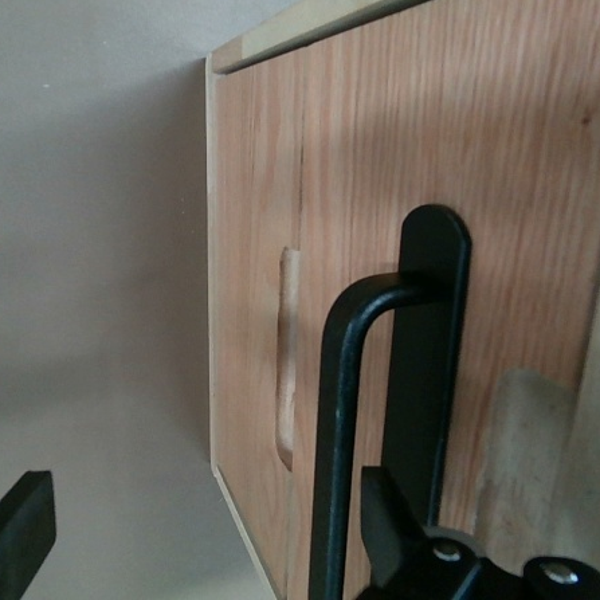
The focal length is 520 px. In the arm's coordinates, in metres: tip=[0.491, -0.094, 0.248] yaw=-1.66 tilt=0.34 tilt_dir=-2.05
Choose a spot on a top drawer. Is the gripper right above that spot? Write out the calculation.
Top drawer: pixel (521, 224)
Where the gripper would land: (121, 267)
Offset right in the image: about 0.068 m
Offset up in the image: about 0.075 m
Image right, in the arm's axes = (cos(yaw), sin(yaw)) = (cos(-1.66), sin(-1.66)) = (-0.089, -0.996)
Image up, in the arm's axes = (-sin(yaw), cos(yaw)) = (0.996, -0.089)
Move = offset right * image right + offset up * image up = 0.068 * (-0.089, -0.996) + 0.075 * (0.996, -0.089) = (0.069, -0.074) m
Goal = tip + move = (0.491, -0.094) + (0.069, -0.074) = (0.560, -0.168) m
Length of the move = sqrt(0.069^2 + (-0.074)^2) = 0.101 m
Lined up (within 0.02 m)? 0.101 >= 0.02, so no
